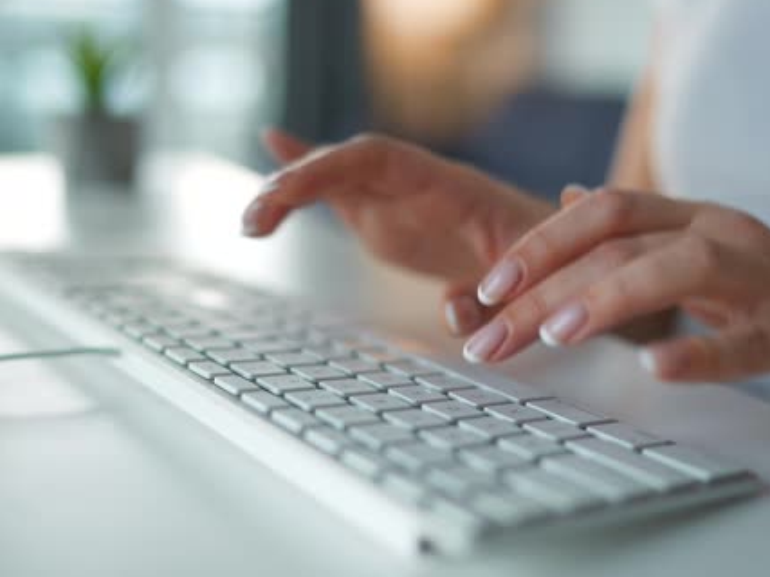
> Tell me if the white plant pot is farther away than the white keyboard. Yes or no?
yes
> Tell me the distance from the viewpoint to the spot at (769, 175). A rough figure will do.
about 97 centimeters
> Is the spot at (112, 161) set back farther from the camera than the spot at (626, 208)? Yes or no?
yes
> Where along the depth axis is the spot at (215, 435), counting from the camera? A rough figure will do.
about 62 centimeters
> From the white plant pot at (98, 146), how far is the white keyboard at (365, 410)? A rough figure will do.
about 95 centimeters
